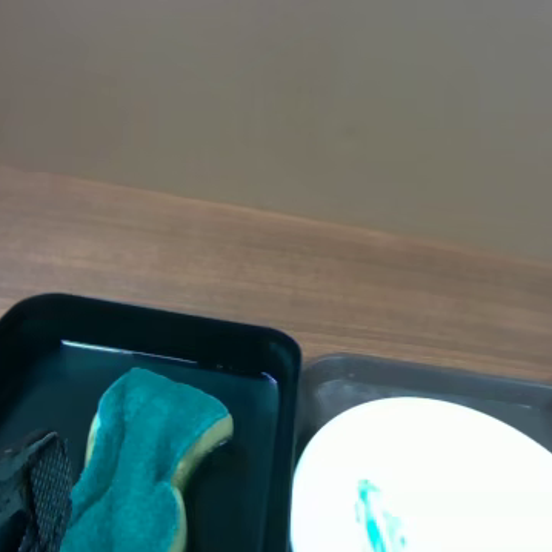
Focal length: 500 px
Looking at the gripper, is the sponge at x=162, y=423 off to its left or its right?
left
Tell me the distance from the viewpoint to the sponge at x=162, y=423.
around 26.8 cm
